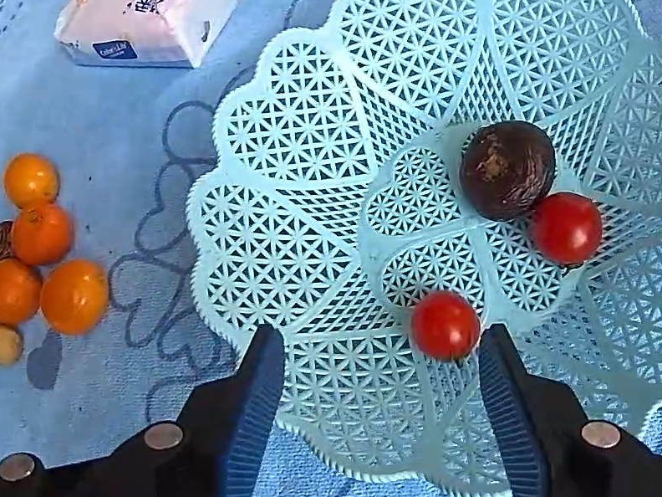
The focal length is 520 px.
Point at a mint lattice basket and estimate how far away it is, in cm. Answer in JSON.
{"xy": [329, 217], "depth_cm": 23.8}
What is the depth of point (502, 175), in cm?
20.2
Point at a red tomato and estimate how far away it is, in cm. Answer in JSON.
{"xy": [445, 327], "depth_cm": 17.9}
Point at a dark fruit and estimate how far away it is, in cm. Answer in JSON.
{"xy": [510, 157], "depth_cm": 20.1}
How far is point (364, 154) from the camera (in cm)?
24.8
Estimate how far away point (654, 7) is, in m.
0.24
